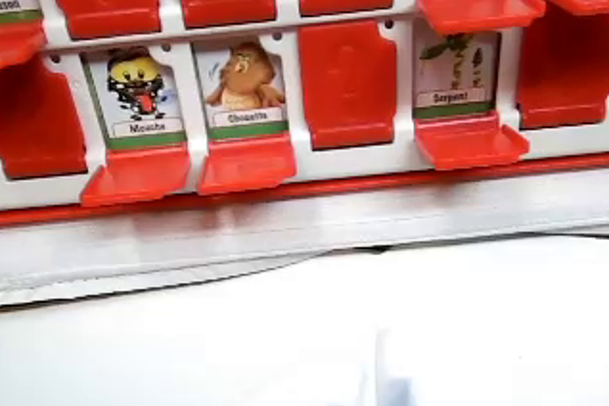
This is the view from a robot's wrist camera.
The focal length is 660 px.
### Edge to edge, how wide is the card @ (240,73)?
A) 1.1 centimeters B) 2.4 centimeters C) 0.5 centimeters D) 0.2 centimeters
B

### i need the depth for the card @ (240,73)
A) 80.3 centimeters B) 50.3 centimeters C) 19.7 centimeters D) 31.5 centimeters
C

